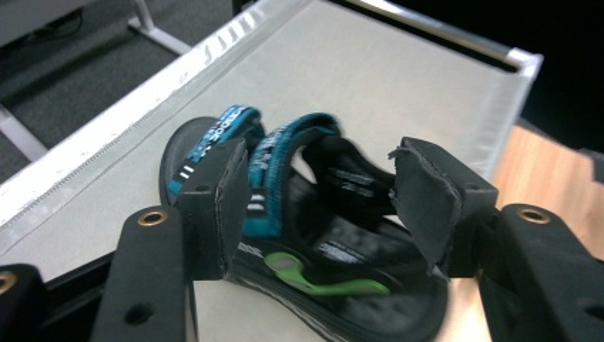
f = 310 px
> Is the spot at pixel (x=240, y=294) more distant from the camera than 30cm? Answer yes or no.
No.
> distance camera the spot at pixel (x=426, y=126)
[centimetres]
Close to 24.6cm.
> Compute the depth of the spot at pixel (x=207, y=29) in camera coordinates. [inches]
I'd say 63.8in.
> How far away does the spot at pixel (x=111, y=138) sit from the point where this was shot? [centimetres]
Roughly 22.9cm from the viewpoint.
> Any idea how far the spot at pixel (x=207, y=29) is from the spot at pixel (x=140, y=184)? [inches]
Roughly 64.7in in a straight line.
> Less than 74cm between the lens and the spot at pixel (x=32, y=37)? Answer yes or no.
No.
